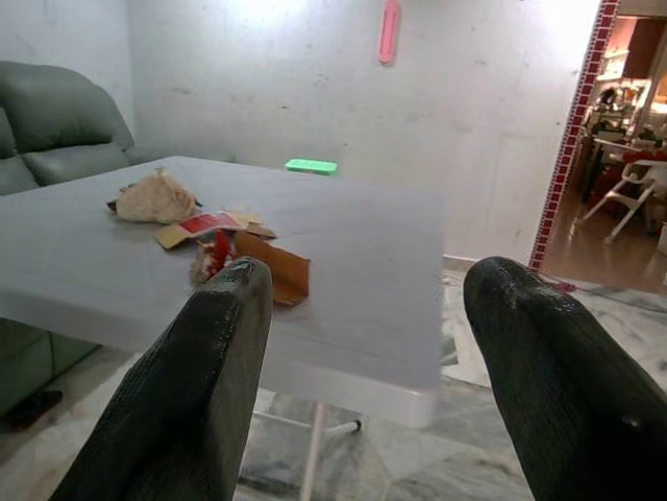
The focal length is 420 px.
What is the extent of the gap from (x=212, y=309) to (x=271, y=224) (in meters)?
0.639

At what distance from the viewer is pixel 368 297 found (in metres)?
0.480

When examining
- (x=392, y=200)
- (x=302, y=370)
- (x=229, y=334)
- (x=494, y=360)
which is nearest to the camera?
(x=229, y=334)

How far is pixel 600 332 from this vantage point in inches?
2.64

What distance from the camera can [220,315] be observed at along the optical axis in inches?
2.74

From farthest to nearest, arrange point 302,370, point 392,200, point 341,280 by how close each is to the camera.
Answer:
point 392,200 > point 341,280 > point 302,370

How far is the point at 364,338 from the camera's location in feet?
1.323

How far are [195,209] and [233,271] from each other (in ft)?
2.094

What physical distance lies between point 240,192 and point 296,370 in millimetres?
606

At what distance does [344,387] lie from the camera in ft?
1.165

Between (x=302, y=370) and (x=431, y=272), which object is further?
(x=431, y=272)

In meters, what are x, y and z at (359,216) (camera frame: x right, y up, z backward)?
(0.052, 0.052, -0.804)

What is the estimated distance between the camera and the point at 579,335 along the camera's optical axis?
0.065 metres

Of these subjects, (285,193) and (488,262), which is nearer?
(488,262)

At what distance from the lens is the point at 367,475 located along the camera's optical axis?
1.131 m

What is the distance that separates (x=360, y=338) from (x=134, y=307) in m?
0.226

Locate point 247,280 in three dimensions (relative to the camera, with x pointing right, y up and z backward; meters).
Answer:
(-0.017, -0.007, -0.084)

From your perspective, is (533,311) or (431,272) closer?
(533,311)

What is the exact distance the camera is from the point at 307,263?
0.478 metres

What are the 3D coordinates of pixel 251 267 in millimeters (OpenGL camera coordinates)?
(-18, -5, -97)

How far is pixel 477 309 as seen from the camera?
9.4 centimetres

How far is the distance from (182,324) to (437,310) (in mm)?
431
